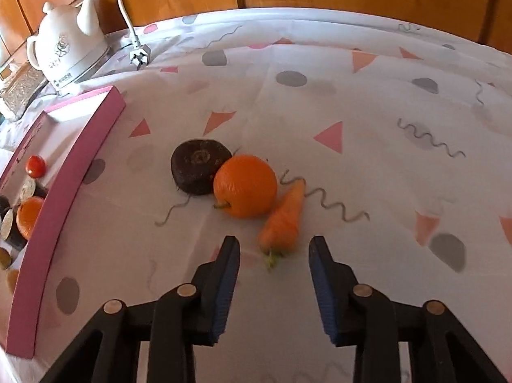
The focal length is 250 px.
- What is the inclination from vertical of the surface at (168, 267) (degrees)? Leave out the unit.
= 90
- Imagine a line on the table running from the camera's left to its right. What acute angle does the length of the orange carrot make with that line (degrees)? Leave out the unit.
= 65
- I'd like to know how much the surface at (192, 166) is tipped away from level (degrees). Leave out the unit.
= 13
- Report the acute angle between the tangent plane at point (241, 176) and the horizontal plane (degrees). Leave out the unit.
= 18
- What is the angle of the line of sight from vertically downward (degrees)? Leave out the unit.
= 32
